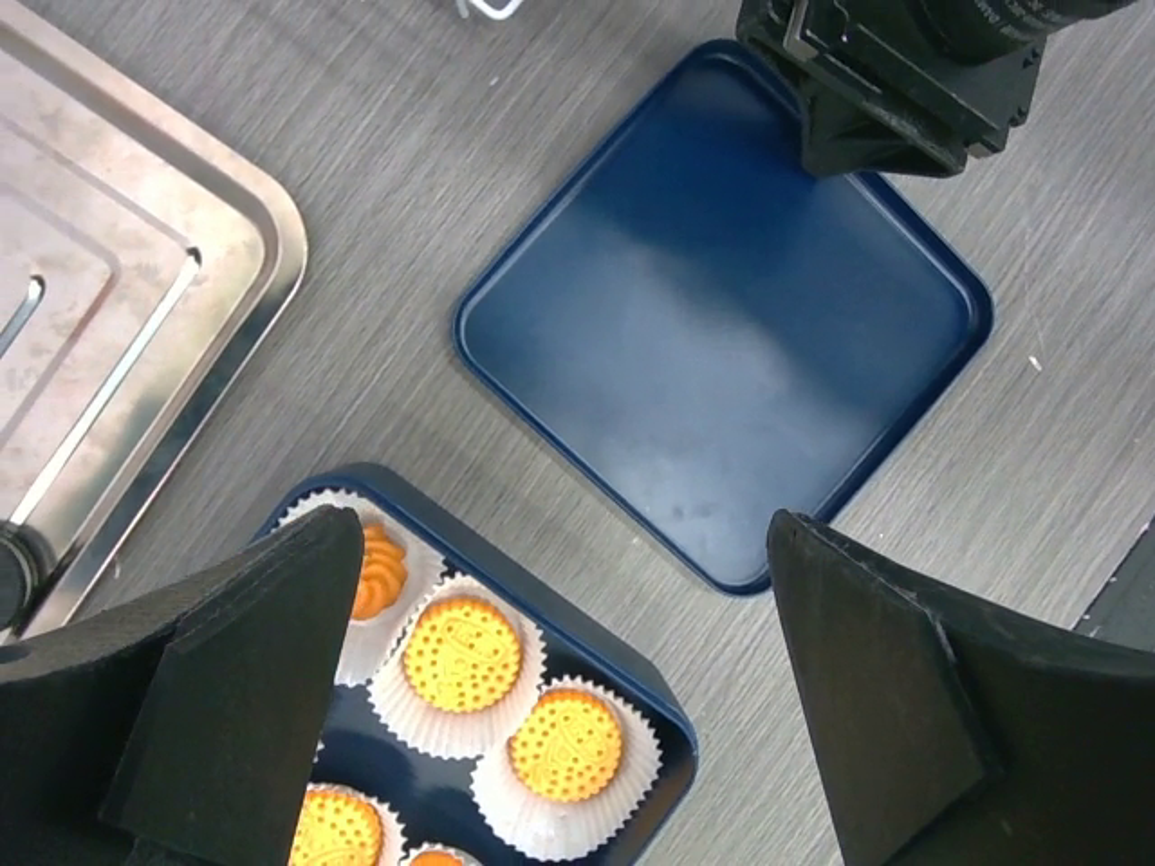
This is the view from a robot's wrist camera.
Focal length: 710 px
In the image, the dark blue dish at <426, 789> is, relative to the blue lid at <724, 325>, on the left.
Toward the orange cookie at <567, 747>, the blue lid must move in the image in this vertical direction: down.
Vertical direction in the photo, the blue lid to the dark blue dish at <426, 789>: down.
